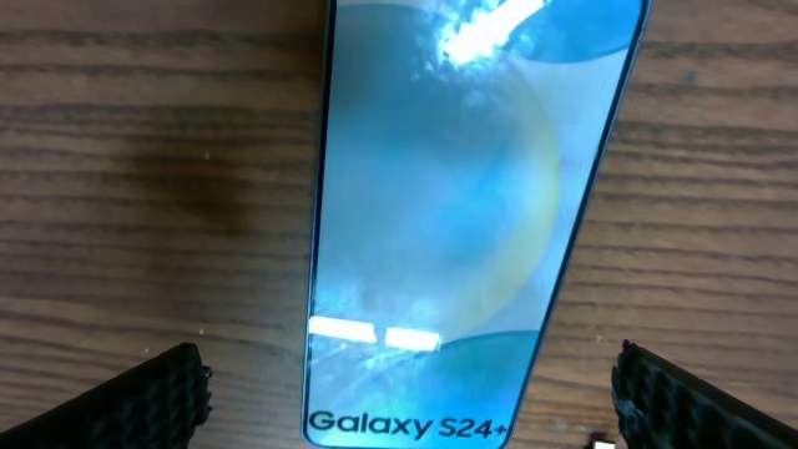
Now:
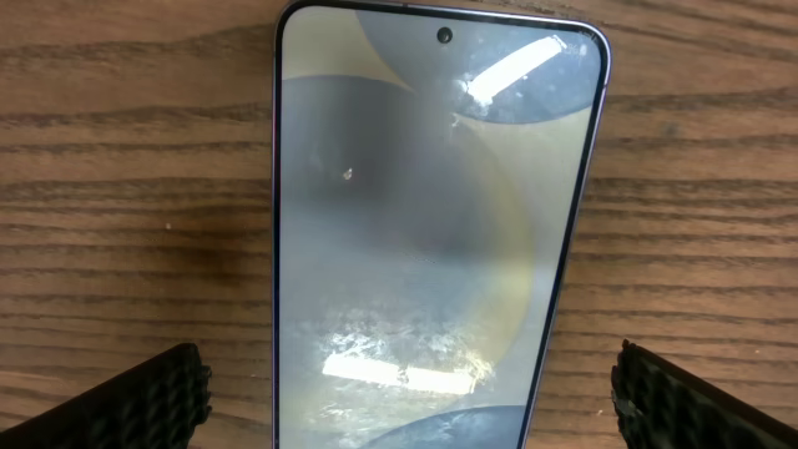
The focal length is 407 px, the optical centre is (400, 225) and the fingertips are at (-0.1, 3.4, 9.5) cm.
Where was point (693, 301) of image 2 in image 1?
[690, 239]
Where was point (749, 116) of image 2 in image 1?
[761, 67]
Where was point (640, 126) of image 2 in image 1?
[664, 72]
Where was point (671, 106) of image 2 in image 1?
[693, 54]
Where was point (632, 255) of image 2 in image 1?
[643, 195]
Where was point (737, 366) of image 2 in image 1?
[719, 297]
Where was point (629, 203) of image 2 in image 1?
[646, 146]
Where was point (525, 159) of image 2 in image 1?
[561, 97]
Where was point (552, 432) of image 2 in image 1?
[557, 357]
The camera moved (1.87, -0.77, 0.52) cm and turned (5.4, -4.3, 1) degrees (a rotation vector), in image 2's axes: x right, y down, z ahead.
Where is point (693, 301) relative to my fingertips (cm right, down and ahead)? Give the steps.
Same point in image 1: (690, 239)
Lens distortion: small
Without the rotation = (690, 239) rotated by (-5.4, 4.3, -1) degrees = (742, 274)
Parallax in x = 742 − 693 = 49 px
Pixels from centre = 742 − 400 = 342 px
Depth = (focal length × move right − pixels from centre × move ahead) ÷ parallax = (407 × 1.87 − 342 × 0.52) ÷ 49 = (761.09 − 177.84) ÷ 49 = 583.25 ÷ 49 = 11.9 cm
Right of the camera ≈ 8.7 cm
Down from the camera ≈ 2.3 cm
From the fingertips = (right, down, depth) − fingertips = (8.7, 2.3, 11.9) − (-0.1, 3.4, 9.5) = (8.8, -1.1, 2.4) cm
Between the fingers? no
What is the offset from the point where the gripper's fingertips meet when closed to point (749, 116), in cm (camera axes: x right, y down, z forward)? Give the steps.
Same point in image 1: (761, 67)
Lens distortion: small
Without the rotation = (761, 67) rotated by (-5.4, 4.3, -1) degrees = (803, 93)
Parallax in x = 803 − 749 = 54 px
Pixels from centre = 803 − 400 = 403 px
Depth = (focal length × move right − pixels from centre × move ahead) ÷ parallax = (407 × 1.87 − 403 × 0.52) ÷ 54 = (761.09 − 209.56) ÷ 54 = 551.53 ÷ 54 = 10.2 cm
Right of the camera ≈ 8.9 cm
Down from the camera ≈ -2.8 cm
From the fingertips = (right, down, depth) − fingertips = (8.9, -2.8, 10.2) − (-0.1, 3.4, 9.5) = (9.0, -6.2, 0.7) cm
Between the fingers? no
